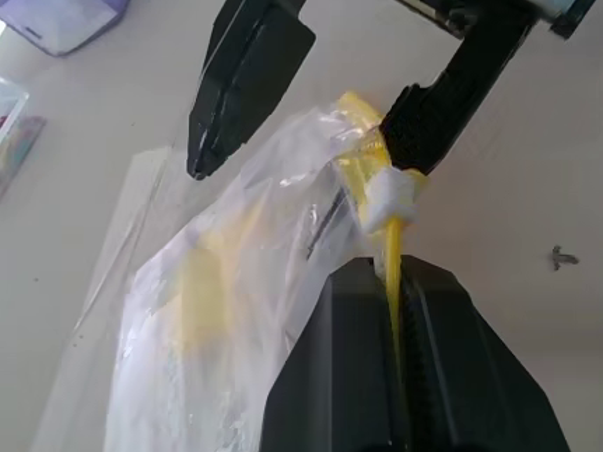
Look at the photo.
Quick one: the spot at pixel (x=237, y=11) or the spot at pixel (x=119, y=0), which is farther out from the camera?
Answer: The spot at pixel (x=119, y=0) is further.
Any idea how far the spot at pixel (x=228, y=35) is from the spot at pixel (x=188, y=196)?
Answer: roughly 0.146 meters
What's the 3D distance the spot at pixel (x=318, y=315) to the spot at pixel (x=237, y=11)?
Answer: Straight line: 0.094 meters.
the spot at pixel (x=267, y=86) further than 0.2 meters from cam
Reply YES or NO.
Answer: NO.
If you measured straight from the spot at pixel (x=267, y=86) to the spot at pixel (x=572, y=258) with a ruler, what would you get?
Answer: Roughly 0.100 meters in a straight line.
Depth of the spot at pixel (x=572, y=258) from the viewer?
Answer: Roughly 0.155 meters from the viewpoint.
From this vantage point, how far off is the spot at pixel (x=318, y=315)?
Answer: Roughly 0.077 meters.
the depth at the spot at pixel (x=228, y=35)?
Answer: 0.143 meters from the camera.
